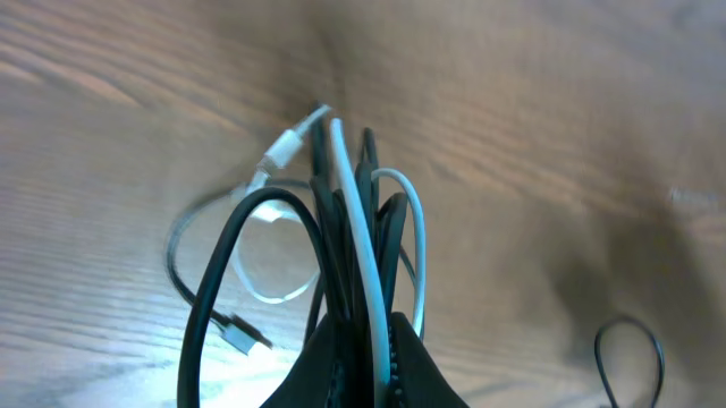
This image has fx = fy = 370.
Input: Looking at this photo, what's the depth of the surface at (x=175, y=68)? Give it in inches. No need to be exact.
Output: About 11 inches
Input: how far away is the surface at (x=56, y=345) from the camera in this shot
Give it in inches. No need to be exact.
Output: About 10 inches
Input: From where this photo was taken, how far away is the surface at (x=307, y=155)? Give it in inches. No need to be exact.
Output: About 12 inches
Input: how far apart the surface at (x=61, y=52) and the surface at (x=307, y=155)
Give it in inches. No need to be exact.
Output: About 7 inches
